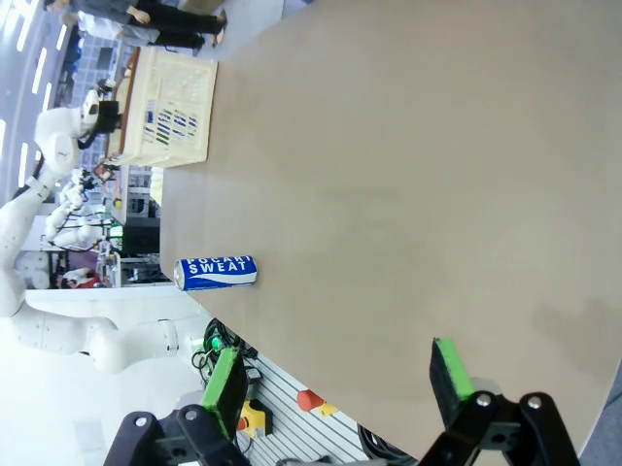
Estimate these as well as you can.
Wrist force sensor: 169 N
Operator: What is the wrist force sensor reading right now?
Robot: The wrist force sensor reads 169 N.
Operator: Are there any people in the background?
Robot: Yes, there are people in the background.
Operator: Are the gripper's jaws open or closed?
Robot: Open, with nothing held
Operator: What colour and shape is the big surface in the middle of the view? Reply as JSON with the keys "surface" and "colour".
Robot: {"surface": "flat tabletop", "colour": "tan"}
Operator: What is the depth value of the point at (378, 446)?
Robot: 0.445 m
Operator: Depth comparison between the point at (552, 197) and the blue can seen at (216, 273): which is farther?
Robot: the blue can seen at (216, 273)
